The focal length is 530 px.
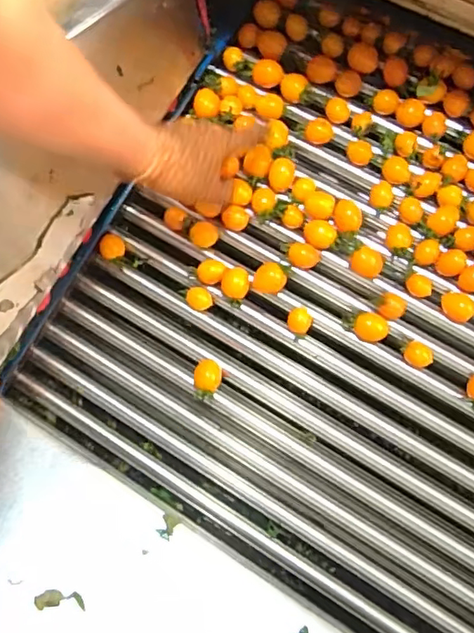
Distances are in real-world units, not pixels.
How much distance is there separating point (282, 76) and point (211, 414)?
14.68 inches

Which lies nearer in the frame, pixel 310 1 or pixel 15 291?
pixel 15 291

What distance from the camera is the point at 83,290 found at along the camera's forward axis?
598 millimetres

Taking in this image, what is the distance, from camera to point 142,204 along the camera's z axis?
0.60m

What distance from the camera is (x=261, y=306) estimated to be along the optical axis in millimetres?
566

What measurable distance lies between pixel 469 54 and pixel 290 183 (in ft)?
0.71

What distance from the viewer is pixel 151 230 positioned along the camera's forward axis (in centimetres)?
59.4

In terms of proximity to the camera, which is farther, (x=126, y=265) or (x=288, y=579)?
(x=126, y=265)

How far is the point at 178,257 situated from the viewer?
583mm

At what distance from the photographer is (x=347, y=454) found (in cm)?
54.0

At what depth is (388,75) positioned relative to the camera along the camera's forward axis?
58.2 cm

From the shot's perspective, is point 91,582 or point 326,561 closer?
point 91,582

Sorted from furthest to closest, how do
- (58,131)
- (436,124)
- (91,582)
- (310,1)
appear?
(310,1) > (436,124) > (91,582) > (58,131)

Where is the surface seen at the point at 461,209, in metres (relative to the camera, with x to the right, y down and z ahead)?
(0.226, -0.108, 0.541)

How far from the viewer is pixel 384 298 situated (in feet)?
1.75

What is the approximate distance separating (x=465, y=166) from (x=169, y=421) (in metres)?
0.41

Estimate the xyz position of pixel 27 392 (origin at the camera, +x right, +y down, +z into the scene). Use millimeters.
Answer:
(-229, 83, 582)

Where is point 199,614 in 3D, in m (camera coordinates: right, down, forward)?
(-0.031, 0.252, 0.449)

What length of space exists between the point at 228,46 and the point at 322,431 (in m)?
0.43

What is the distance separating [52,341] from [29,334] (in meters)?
0.03

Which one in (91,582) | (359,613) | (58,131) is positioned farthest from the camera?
(359,613)

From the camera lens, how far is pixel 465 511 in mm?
515

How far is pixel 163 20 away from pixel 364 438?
45.3cm
